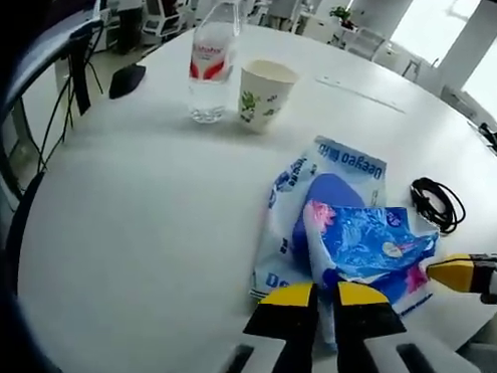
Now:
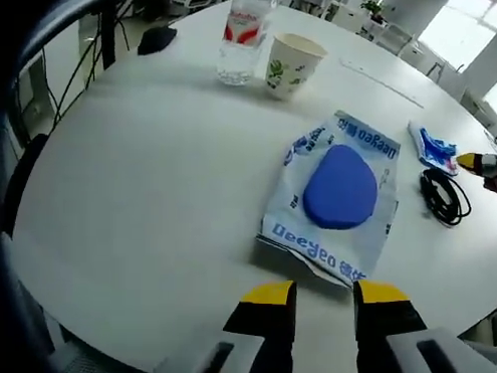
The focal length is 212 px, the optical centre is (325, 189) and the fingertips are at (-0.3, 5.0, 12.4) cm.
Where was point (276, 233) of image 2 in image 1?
[270, 285]
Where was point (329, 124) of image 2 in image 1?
[310, 152]
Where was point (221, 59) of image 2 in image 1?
[191, 97]
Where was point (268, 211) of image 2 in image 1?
[258, 263]
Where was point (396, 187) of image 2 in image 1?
[386, 207]
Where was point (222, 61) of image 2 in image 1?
[192, 99]
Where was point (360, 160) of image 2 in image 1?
[347, 186]
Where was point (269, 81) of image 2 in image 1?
[243, 115]
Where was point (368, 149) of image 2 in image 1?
[354, 172]
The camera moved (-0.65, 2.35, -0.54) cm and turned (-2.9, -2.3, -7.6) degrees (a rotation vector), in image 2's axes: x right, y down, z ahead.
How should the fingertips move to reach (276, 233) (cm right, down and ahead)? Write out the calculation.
Match in image 1: (270, 285)
Lens distortion: too large to triangulate
Depth by eye ~ 14.9 cm
Right of the camera ~ -3.6 cm
Down from the camera ~ 3.2 cm
From the fingertips = (right, down, depth) - fingertips = (-3.6, 3.2, 14.9) - (-0.3, 5.0, 12.4) = (-3.3, -1.8, 2.5) cm
Between the fingers? no
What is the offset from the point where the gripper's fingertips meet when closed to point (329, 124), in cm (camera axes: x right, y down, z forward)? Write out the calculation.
Match in image 1: (310, 152)
Lens distortion: too large to triangulate
Depth by eye ~ 26.3 cm
Right of the camera ~ 0.5 cm
Down from the camera ~ -8.4 cm
From the fingertips = (right, down, depth) - fingertips = (0.5, -8.4, 26.3) - (-0.3, 5.0, 12.4) = (0.8, -13.4, 13.9) cm
Between the fingers? no
